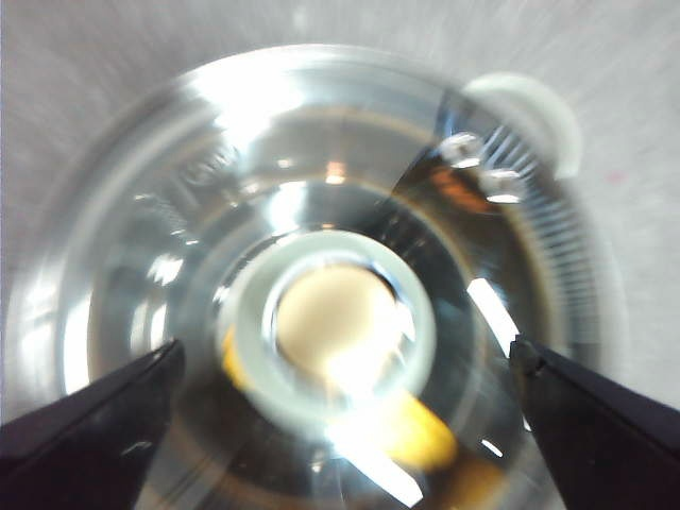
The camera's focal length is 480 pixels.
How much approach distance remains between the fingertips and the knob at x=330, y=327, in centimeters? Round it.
roughly 2 cm
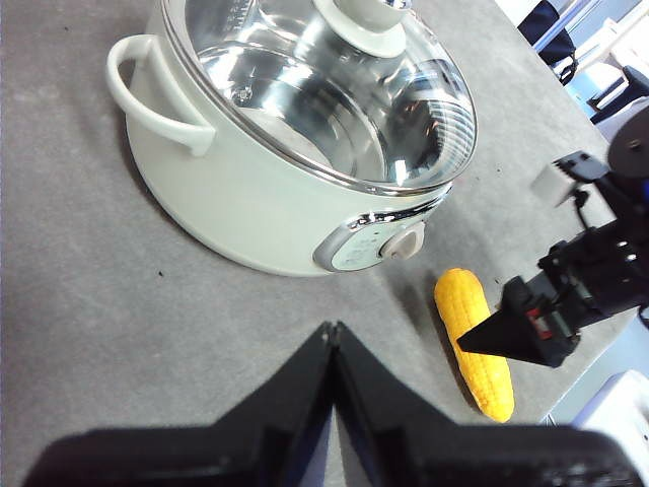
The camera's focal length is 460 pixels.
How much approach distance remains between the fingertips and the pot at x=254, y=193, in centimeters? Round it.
roughly 15 cm
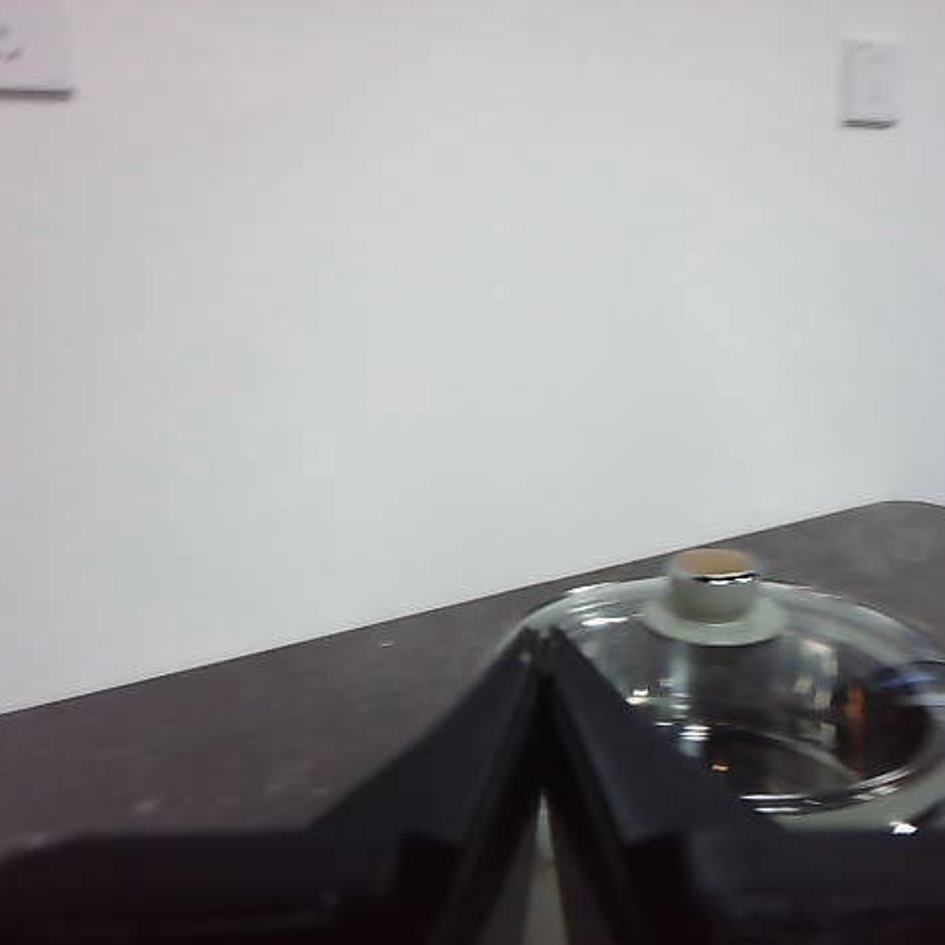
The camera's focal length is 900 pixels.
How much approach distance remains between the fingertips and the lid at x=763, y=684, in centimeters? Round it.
roughly 32 cm
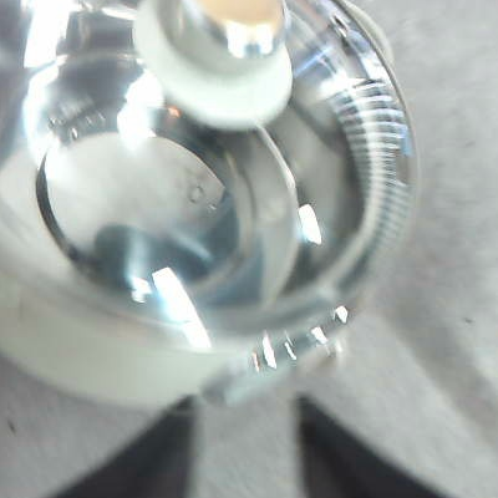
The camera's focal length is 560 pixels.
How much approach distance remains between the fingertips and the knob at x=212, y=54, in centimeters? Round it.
roughly 12 cm
